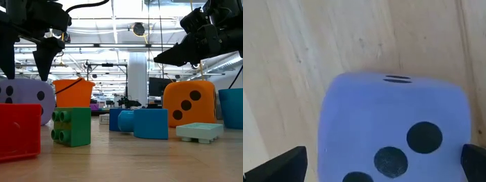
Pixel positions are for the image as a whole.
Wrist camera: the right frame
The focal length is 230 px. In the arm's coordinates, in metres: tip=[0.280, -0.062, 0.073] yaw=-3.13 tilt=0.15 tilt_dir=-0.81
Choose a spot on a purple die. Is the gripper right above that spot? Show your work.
Purple die: at (392, 162)
Where the gripper would land: (383, 151)
Gap right in the image ≈ 0.005 m
Gap up in the image ≈ -0.005 m
Image right, in the arm's axes = (cos(yaw), sin(yaw)) = (cos(-3.13), sin(-3.13)) = (-1.000, -0.012)
Image up, in the arm's axes = (-sin(yaw), cos(yaw)) = (0.012, -1.000)
Move = gap right × image right + gap up × image up = 0.005 × (-1.000, -0.012) + (-0.005) × (0.012, -1.000) = (-0.005, 0.005) m
Target = tip + move = (0.280, -0.062) + (-0.005, 0.005) = (0.275, -0.057) m
Distance to move = √((-0.005)² + 0.005²) = 0.007 m
Lined up (within 0.02 m)? 0.007 < 0.02, so yes
